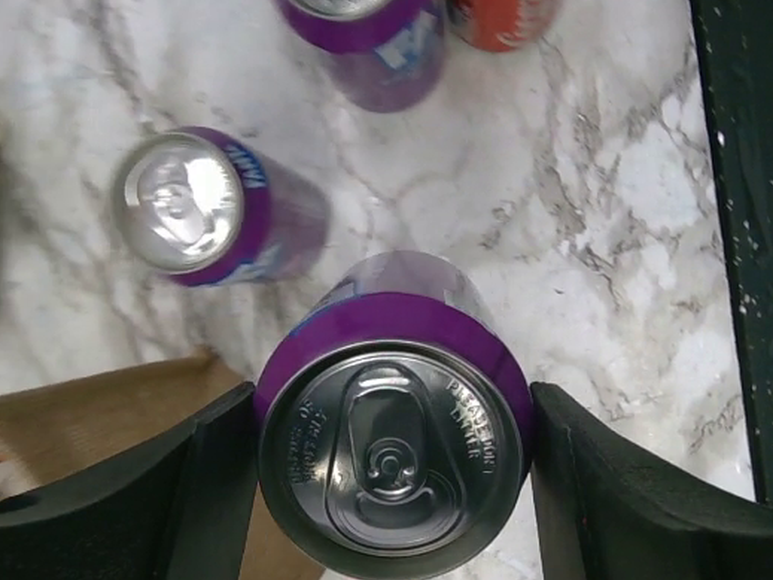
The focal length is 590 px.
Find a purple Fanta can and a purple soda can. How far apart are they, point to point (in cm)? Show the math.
Purple Fanta can: pixel (371, 12), depth ~ 21.4 cm
Purple soda can: pixel (209, 212), depth ~ 22.3 cm
Gap across the image ~ 9.6 cm
Depth gap = 22.3 - 21.4 = 0.9 cm
Straight-line distance = sqrt(gap across the image**2 + depth gap**2) = sqrt(9.6**2 + 0.9**2) = 9.6 cm
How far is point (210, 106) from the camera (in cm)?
33.4
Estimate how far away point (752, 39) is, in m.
0.304
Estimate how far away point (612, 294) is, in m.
0.323
